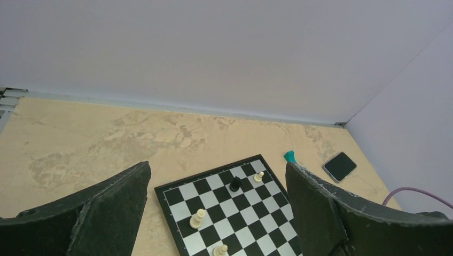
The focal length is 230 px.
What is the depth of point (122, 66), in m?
0.58
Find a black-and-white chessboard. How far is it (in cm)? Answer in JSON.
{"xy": [247, 220], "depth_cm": 52.1}
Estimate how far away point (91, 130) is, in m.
0.56
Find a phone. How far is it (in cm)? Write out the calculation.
Location: (338, 167)
Opposite edges: (331, 159), (347, 174)
Size in the image = sqrt((347 - 331)**2 + (174 - 159)**2) = 22 px
Physical size ~ 7.1 cm
Distance from the camera = focal length * physical size / size in the image = 230 * 7.1 / 22 = 74.2 cm
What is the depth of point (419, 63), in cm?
77.3
